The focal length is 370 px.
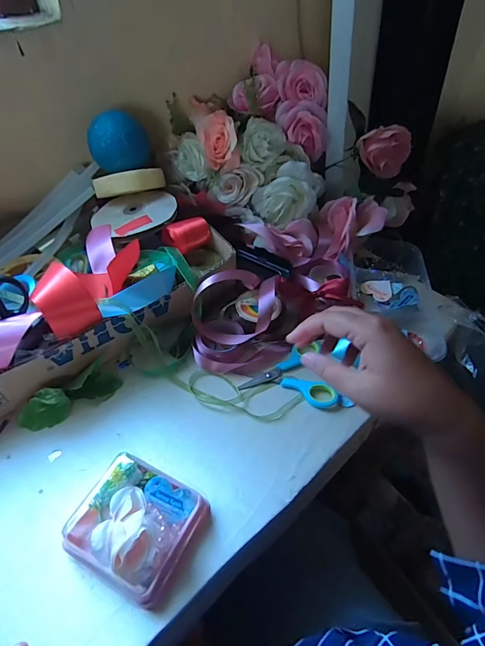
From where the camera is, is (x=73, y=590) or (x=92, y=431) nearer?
(x=73, y=590)

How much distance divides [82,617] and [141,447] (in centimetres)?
13.5

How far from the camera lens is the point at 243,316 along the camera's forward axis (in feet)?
1.538

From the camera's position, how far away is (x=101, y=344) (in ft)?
1.335

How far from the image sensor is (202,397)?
410 millimetres

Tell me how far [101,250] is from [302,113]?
38.1 cm

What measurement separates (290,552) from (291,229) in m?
0.432

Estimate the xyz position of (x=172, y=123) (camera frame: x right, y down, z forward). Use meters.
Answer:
(-0.115, -0.328, 0.606)

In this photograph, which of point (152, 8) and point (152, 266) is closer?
point (152, 266)

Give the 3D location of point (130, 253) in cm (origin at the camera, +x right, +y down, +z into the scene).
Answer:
(-12.4, -7.7, 40.7)

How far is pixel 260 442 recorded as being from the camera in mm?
381

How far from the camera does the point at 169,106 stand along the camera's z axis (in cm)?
59.4

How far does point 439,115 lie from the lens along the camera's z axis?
1.533 meters

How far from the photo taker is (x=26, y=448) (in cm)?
36.6

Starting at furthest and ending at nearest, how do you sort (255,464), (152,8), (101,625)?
(152,8) → (255,464) → (101,625)

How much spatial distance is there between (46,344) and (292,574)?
0.380m

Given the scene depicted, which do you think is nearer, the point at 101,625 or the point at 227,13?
the point at 101,625

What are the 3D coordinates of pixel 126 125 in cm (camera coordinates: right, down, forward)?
(-15.4, -26.2, 48.9)

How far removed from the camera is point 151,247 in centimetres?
50.6

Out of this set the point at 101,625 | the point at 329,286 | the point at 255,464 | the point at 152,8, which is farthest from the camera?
the point at 152,8

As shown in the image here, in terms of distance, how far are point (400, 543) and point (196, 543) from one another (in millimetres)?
422

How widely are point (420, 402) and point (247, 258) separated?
0.343 meters

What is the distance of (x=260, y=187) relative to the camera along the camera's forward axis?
1.818 ft
